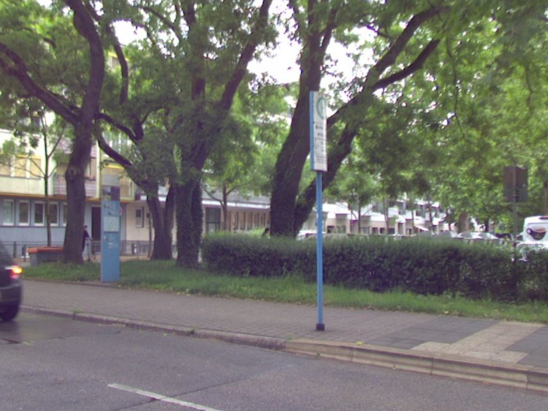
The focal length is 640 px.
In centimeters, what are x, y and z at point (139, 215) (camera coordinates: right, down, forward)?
(-1243, 88, 5751)

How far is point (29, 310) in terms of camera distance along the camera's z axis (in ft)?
31.8

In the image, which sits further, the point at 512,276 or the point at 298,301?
the point at 512,276

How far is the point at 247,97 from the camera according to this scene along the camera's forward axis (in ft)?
78.2

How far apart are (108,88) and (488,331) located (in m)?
17.2

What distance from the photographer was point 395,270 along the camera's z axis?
14597 millimetres

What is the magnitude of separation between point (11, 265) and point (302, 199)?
1370 cm

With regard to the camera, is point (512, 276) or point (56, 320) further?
point (512, 276)

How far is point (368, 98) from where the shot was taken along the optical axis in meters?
18.8

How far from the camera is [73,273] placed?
17.7 meters

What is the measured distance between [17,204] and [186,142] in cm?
2568

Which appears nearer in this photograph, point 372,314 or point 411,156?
point 372,314

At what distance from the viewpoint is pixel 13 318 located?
9.58m

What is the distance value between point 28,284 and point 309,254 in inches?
296

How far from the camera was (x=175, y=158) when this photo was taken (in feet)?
56.8

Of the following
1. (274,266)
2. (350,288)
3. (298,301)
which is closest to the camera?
(298,301)

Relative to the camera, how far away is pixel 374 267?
14.8 m

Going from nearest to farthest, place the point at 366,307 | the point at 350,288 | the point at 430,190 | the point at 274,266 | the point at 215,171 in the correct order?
the point at 366,307
the point at 350,288
the point at 274,266
the point at 430,190
the point at 215,171

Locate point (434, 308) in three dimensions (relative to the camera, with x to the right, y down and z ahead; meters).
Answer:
(2.67, 1.71, 11.34)

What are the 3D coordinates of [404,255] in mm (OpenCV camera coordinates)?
(2803, 1071, 14539)

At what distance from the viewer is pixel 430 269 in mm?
14293

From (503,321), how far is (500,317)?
36 centimetres

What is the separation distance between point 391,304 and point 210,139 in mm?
8148
